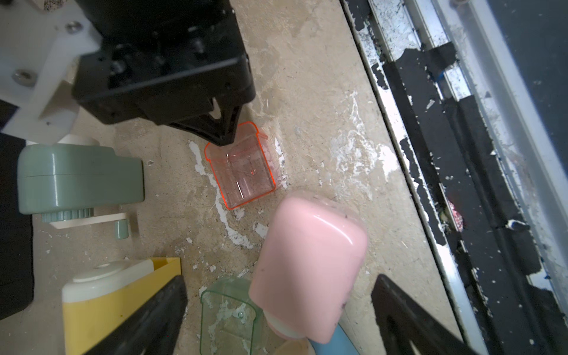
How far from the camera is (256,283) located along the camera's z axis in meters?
0.12

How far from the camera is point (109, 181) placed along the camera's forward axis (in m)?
0.20

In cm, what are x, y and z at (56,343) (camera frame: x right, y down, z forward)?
(-32.2, 22.7, 28.3)

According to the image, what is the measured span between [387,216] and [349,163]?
0.05 metres

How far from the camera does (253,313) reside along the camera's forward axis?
0.649ft

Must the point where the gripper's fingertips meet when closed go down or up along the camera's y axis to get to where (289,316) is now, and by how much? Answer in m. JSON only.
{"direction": "down", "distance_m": 0.022}

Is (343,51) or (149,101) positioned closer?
(149,101)

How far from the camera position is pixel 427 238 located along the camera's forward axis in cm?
15.9

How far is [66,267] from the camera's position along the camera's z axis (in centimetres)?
28.0

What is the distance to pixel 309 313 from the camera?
10.5 cm

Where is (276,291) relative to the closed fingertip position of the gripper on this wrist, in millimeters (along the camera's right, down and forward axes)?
(-3, 10, 15)

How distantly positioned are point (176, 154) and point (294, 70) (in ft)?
0.52

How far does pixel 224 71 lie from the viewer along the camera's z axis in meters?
0.08

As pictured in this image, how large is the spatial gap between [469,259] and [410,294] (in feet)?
0.16

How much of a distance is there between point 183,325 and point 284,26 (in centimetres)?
31.6

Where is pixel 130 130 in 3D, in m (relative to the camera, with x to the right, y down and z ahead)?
(-0.192, -0.052, 0.251)

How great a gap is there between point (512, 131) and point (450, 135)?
0.04 metres

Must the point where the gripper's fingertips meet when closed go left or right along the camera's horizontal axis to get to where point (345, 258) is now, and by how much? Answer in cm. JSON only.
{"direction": "right", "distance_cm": 3.2}

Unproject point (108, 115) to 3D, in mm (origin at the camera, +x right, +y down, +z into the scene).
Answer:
(-70, -22, 81)

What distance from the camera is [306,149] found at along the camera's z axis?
18.7cm

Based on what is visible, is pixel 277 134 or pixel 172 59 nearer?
pixel 172 59

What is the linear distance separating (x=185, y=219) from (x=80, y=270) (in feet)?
0.63

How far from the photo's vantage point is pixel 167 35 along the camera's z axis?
82 millimetres

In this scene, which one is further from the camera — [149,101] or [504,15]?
[504,15]

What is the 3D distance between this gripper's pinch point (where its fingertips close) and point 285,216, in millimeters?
32
